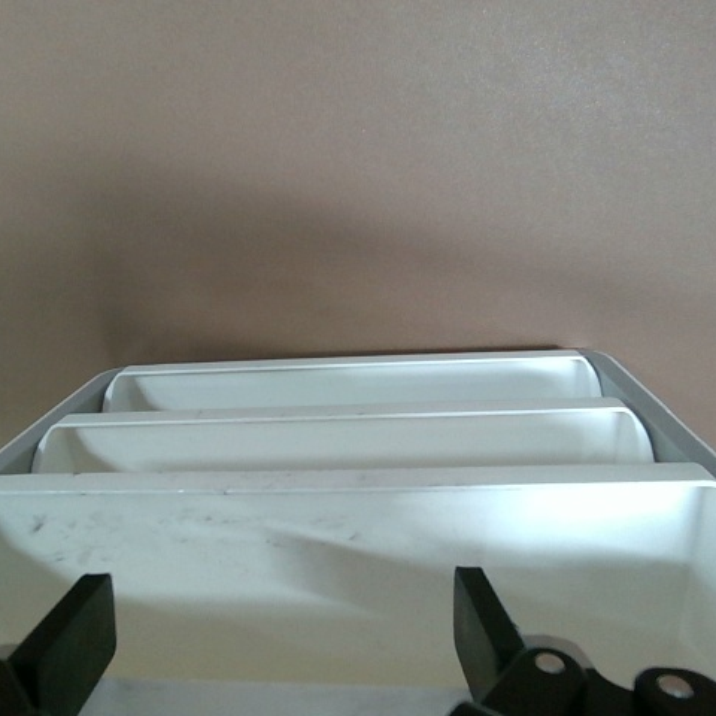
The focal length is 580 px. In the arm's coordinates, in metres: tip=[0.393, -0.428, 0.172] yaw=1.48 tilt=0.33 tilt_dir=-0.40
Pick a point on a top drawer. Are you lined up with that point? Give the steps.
Top drawer: pixel (319, 551)
Where the gripper would land: (299, 526)
Offset right in the image ≈ 0.007 m
Offset up in the image ≈ -0.008 m
Image right, in the arm's axes = (cos(yaw), sin(yaw)) = (cos(1.48), sin(1.48)) = (0.091, 0.996)
Image up, in the arm's axes = (-sin(yaw), cos(yaw)) = (-0.996, 0.091)
Move = offset right · image right + offset up · image up = 0.007 · (0.091, 0.996) + (-0.008) · (-0.996, 0.091) = (0.009, 0.006) m
Target = tip + move = (0.393, -0.428) + (0.009, 0.006) = (0.402, -0.422) m
Length of the move = √(0.009² + 0.006²) = 0.011 m
Lined up (within 0.02 m)? 0.011 < 0.02, so yes
